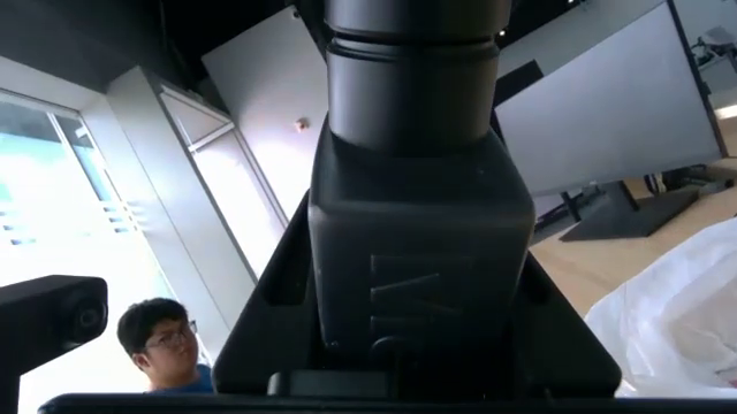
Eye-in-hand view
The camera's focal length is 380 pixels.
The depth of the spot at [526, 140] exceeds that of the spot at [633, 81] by 349 mm.
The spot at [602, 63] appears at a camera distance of 717 mm.
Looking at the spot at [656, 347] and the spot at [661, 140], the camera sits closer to the spot at [656, 347].
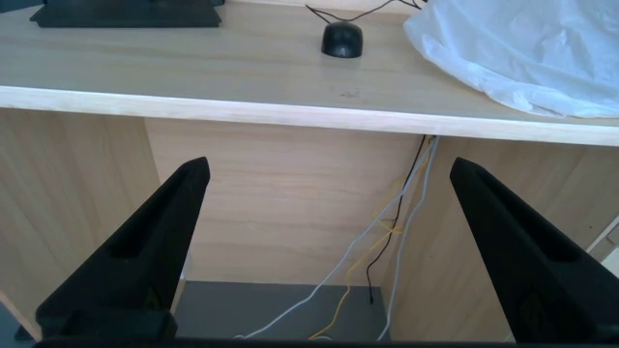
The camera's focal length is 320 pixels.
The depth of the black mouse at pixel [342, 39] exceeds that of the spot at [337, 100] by 110 mm.
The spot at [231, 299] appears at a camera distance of 1123 mm.
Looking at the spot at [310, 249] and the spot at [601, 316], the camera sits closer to the spot at [601, 316].
